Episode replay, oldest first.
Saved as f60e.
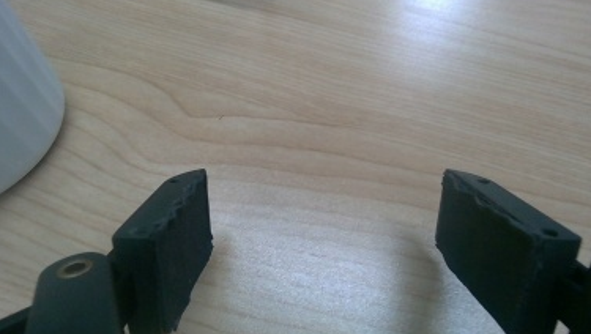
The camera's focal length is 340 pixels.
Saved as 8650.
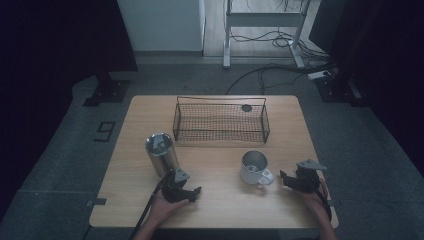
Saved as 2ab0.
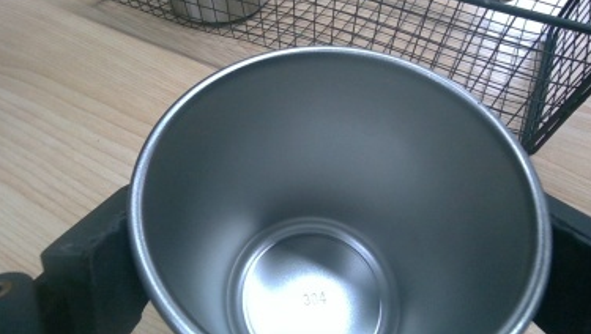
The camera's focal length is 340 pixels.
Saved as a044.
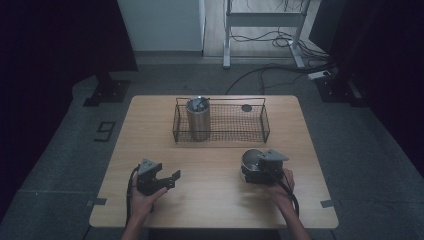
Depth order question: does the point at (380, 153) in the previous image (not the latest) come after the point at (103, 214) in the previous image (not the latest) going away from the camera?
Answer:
Yes
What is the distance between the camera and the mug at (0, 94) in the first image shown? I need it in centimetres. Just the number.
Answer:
11.1
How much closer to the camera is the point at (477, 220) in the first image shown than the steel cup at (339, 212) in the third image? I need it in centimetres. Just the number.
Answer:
3.7
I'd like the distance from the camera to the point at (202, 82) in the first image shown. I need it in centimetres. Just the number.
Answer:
15.4
